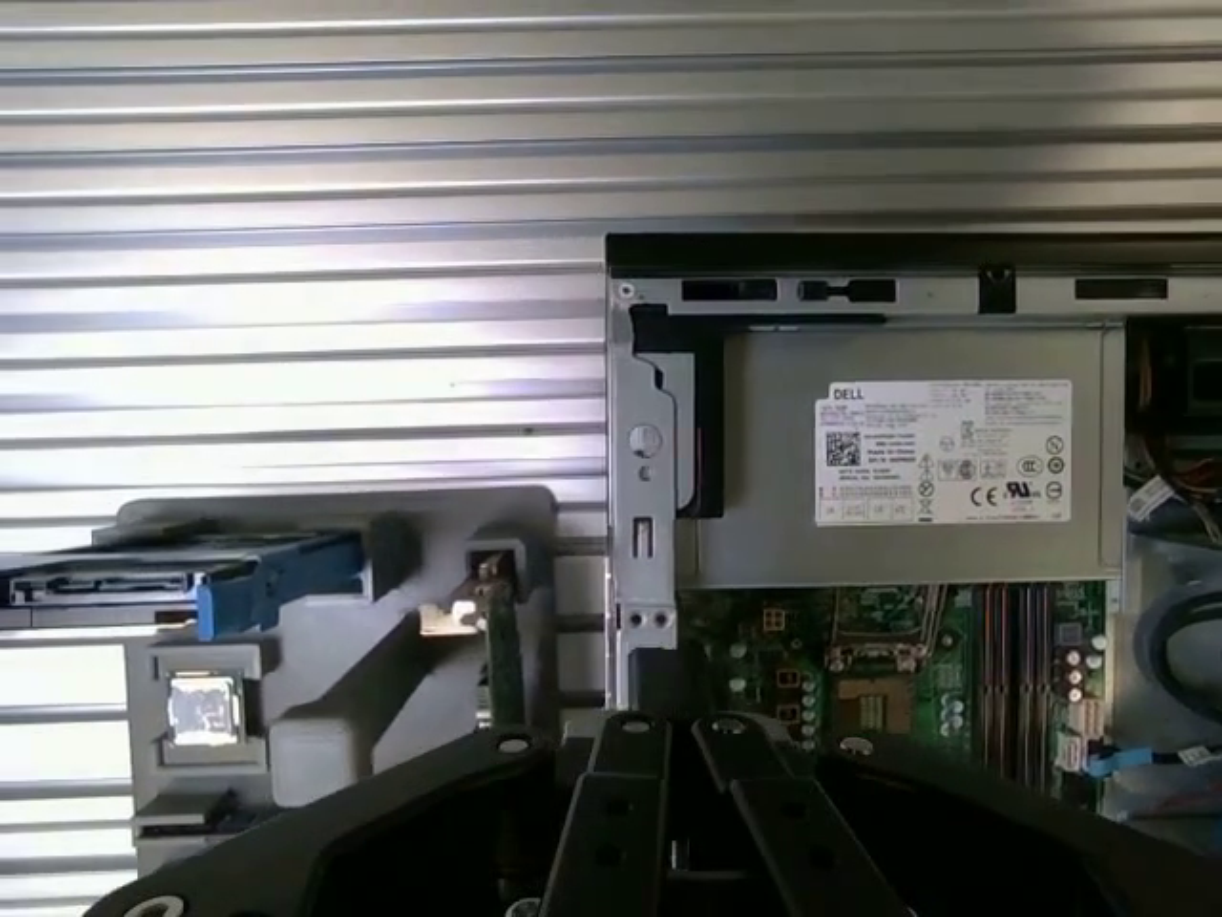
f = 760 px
> Can you estimate how wide the square silver processor chip seen at (205,698) actually is?
35mm.
